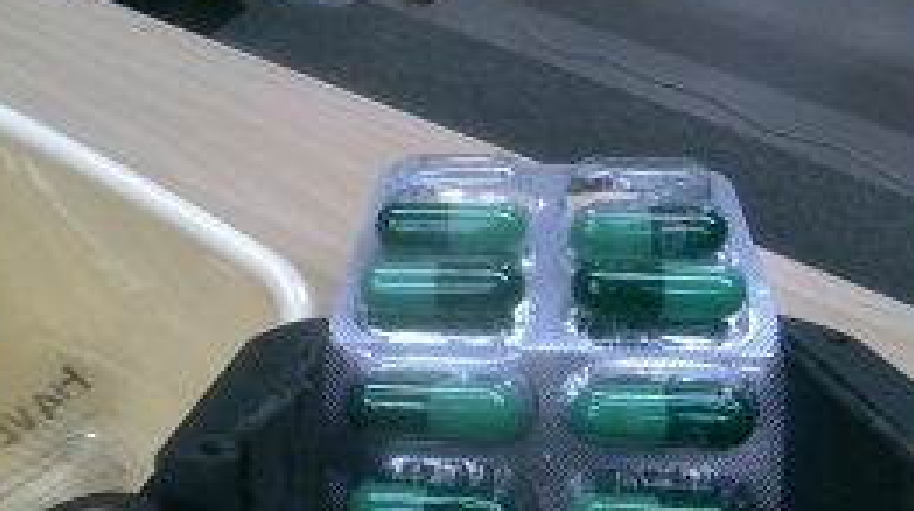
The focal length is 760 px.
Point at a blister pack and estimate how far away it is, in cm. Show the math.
Location: (551, 372)
Endpoints: (326, 412), (782, 421)
Apparent span = sqrt((782 - 326)**2 + (421 - 412)**2) = 456 px
Physical span ~ 5.3 cm
Depth = focal length * physical span / apparent span = 760 * 5.3 / 456 = 8.8 cm
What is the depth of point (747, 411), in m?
0.09
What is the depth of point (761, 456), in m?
0.09
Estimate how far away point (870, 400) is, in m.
0.07
